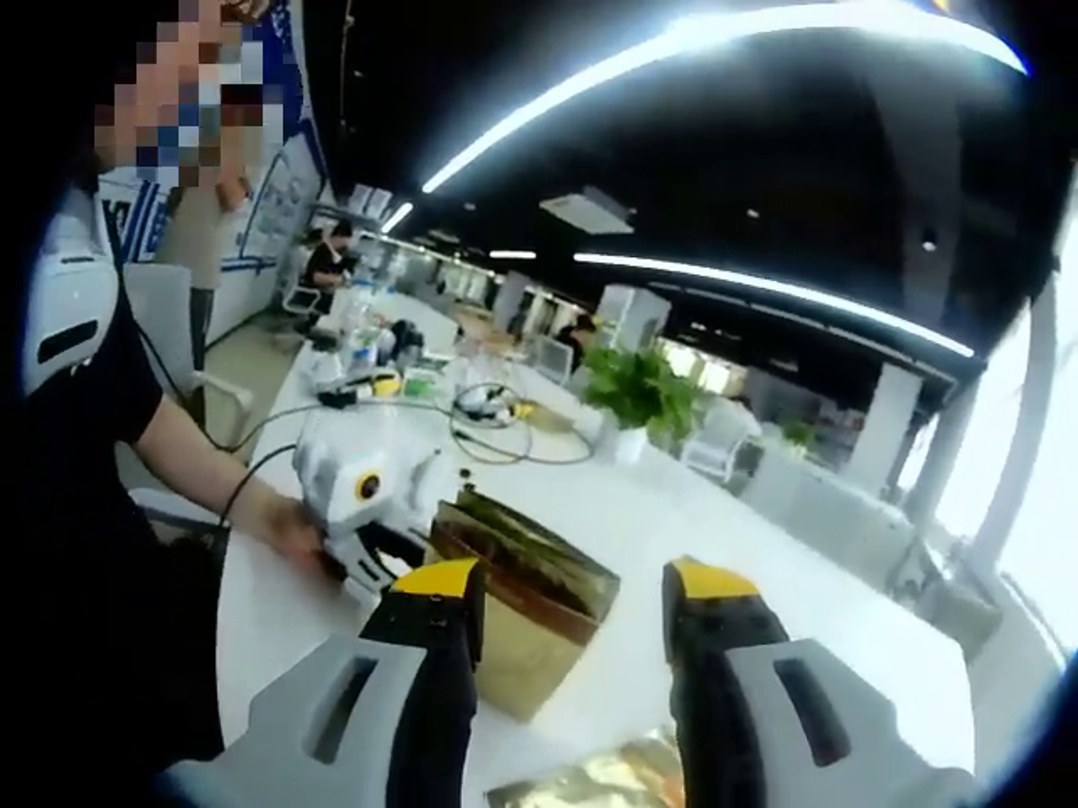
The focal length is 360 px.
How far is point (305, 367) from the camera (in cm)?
72.2
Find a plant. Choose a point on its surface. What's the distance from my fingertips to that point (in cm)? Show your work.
Where the fingertips would meet: pixel (597, 548), depth ≈ 12.8 cm
Plant: pixel (634, 386), depth ≈ 89.4 cm
Ahead = object depth - fingertip depth = 89.4 - 12.8 = 76.6 cm
Right of the fingertips ≈ 15.6 cm
Down from the fingertips ≈ -9.7 cm
Distance = √(ahead² + right² + down²) = √(76.6² + 15.6² + (-9.7)²) = 78.8 cm
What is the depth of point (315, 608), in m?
0.220
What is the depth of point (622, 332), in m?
5.284
